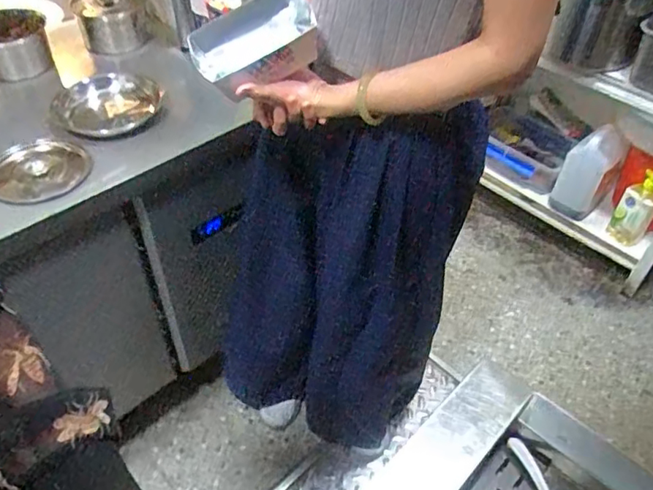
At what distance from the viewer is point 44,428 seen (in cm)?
36.3

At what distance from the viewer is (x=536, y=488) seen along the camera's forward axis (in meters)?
0.620

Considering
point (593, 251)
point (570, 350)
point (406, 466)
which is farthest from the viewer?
point (593, 251)

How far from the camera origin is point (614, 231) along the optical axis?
67.35 inches

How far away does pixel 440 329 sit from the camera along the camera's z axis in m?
1.630

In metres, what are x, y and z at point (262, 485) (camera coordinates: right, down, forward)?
(-0.148, 0.560, 1.306)

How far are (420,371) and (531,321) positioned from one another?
1.832ft

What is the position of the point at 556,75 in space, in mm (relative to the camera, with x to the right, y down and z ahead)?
(650, -479, 1583)

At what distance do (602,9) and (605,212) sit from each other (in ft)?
1.931

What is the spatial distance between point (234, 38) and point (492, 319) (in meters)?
1.209

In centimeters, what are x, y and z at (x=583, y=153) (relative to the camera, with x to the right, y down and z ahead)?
(77.2, -27.6, 168.3)

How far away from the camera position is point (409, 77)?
2.222ft

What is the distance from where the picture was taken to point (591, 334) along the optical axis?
1633 mm

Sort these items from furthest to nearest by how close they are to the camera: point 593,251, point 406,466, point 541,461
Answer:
point 593,251 > point 406,466 > point 541,461

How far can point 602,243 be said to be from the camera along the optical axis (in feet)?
5.691

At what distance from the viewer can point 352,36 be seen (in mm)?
717

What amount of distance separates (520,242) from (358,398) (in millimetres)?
867

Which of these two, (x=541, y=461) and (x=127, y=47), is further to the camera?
(x=127, y=47)

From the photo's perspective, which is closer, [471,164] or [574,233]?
[471,164]

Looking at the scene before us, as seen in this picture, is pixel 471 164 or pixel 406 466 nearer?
pixel 471 164

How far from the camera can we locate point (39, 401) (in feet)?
1.209

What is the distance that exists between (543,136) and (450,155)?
45.10 inches

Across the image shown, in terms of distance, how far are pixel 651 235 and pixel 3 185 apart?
165.2 cm
